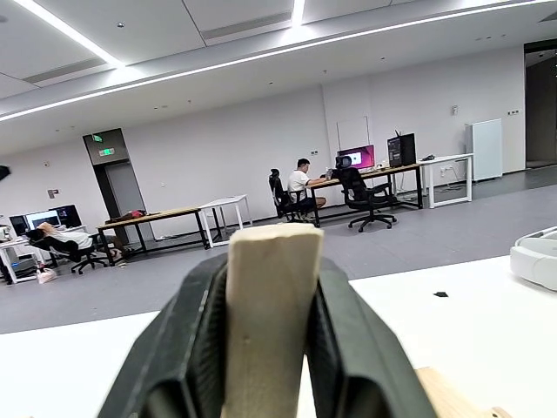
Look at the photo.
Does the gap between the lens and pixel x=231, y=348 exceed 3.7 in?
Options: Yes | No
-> No
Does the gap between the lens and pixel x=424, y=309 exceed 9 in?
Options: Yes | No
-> Yes
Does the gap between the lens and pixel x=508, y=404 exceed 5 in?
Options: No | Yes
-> Yes
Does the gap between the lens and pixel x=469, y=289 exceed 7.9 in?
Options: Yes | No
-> Yes
